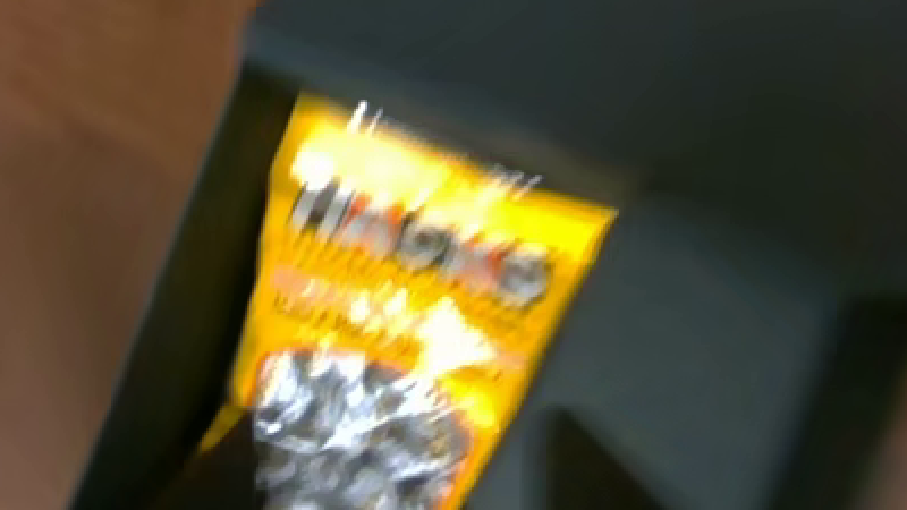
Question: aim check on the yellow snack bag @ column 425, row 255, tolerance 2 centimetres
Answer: nope

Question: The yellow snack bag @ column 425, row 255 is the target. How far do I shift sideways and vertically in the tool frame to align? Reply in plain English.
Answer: Move the gripper 0.9 centimetres to the right and 5.2 centimetres down.

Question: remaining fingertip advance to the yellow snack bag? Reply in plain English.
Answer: About 14.8 centimetres, forward only.

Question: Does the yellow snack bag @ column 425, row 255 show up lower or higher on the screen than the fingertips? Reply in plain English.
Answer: In the picture, the yellow snack bag @ column 425, row 255 appears higher than the fingertips.

